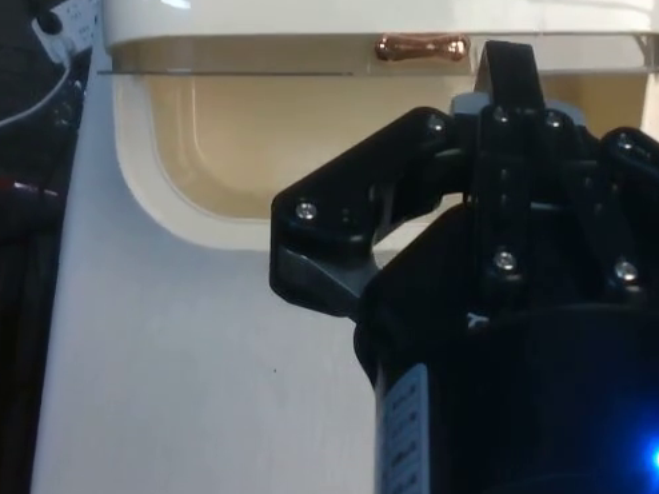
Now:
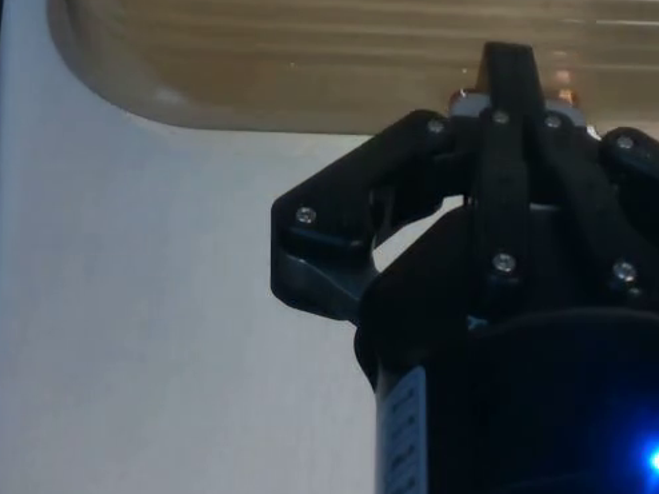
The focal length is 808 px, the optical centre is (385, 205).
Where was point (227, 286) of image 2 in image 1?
[238, 405]
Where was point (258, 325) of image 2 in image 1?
[265, 441]
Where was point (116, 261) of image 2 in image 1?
[146, 385]
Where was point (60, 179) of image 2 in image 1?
[105, 315]
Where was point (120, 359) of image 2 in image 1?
[146, 480]
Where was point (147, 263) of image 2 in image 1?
[172, 386]
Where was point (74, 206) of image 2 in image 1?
[114, 338]
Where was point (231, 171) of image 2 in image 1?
[242, 301]
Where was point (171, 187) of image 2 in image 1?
[193, 318]
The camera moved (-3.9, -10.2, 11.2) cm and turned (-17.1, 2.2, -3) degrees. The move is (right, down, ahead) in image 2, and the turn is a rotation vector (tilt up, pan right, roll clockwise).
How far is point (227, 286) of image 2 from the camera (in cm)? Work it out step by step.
Same point in image 1: (238, 405)
Lens distortion: small
Corrected for the turn = (238, 405) rotated by (17.1, -2.2, 3) degrees = (206, 152)
Parallax in y = 152 - 286 = -134 px
Pixels from centre = 152 - 205 = -53 px
Depth = (focal length · move down - pixels from centre · move ahead) / parallax = (808 · (-10.2) - (-53) · 11.2) / (-134) = (-8241.6 - (-593.6)) / (-134) = -7648 / (-134) = 57.1 cm
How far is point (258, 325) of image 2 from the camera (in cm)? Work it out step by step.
Same point in image 1: (265, 441)
Lens distortion: small
Corrected for the turn = (265, 441) rotated by (17.1, -2.2, 3) degrees = (233, 187)
Parallax in y = 187 - 325 = -138 px
Pixels from centre = 187 - 205 = -18 px
Depth = (focal length · move down - pixels from centre · move ahead) / parallax = (808 · (-10.2) - (-18) · 11.2) / (-138) = (-8241.6 - (-201.6)) / (-138) = -8040 / (-138) = 58.3 cm
